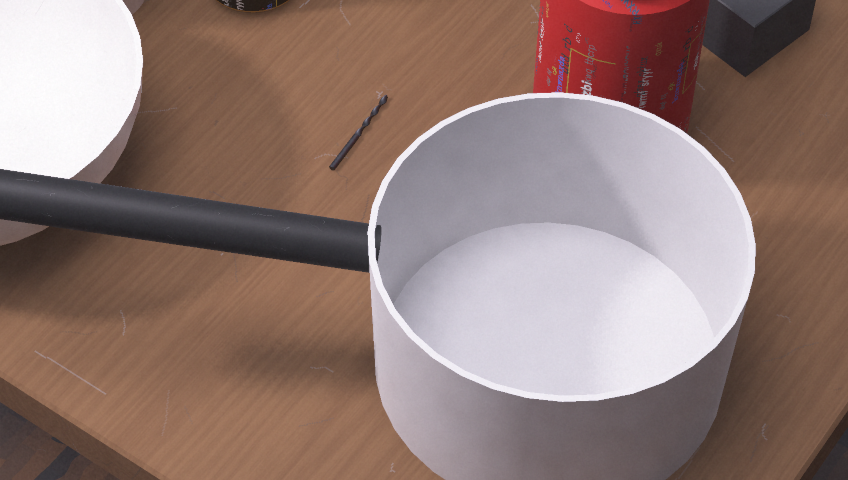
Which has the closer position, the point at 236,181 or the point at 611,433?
the point at 611,433

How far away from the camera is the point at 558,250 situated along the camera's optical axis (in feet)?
3.515

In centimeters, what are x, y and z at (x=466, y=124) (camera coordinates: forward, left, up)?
(100.9, -2.0, 5.3)

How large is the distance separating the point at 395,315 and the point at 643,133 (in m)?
0.160

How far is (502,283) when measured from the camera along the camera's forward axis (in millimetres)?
1059

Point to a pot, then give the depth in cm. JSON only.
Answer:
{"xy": [509, 282], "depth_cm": 105.9}

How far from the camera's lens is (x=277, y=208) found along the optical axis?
1090 mm

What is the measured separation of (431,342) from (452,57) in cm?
18.5

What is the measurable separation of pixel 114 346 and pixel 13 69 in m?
0.176

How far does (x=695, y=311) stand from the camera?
1050mm

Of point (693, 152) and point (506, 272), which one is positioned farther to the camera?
point (506, 272)

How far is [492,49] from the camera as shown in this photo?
1.156 m

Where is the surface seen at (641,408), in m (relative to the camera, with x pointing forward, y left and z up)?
(0.927, -0.092, -0.071)

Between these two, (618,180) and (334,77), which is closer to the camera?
(618,180)

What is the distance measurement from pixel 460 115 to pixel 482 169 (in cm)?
4.5

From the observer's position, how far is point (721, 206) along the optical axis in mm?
994

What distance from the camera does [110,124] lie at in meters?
1.088

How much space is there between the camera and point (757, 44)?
1131mm
